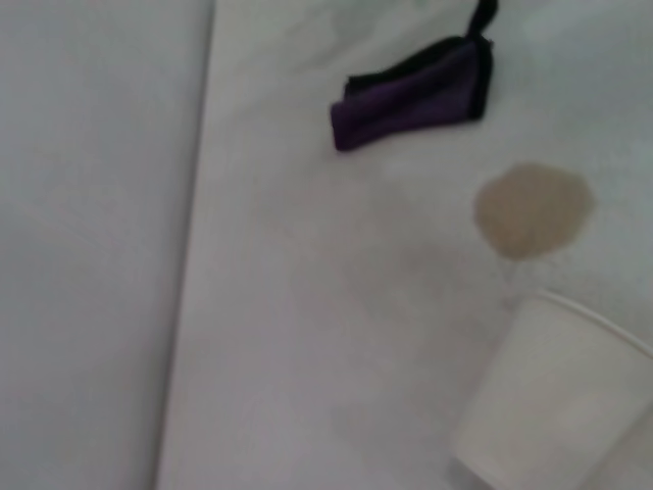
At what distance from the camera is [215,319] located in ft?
1.669

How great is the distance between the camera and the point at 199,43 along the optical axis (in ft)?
2.136

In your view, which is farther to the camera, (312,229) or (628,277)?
(312,229)

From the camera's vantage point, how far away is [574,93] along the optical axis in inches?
15.76

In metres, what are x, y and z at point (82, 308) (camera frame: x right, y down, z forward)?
(-0.178, 0.046, 0.469)

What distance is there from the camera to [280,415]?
44.0 centimetres

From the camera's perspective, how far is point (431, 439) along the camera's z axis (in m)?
0.370

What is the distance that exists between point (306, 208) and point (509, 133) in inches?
6.44

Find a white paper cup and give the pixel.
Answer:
[556, 403]

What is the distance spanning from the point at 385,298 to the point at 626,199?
0.520 feet

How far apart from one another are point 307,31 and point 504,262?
0.314 m

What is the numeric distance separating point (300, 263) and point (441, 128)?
14.5cm

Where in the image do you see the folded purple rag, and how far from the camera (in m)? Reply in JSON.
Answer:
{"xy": [413, 97], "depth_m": 0.452}

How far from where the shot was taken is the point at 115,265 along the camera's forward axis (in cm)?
50.1

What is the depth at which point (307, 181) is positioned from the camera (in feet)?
1.654

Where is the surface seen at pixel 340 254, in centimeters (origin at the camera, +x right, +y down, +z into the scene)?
(1.5, 0.5, 45.9)

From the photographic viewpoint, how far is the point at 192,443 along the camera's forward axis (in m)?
0.479

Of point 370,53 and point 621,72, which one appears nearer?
point 621,72

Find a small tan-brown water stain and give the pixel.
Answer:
(533, 209)
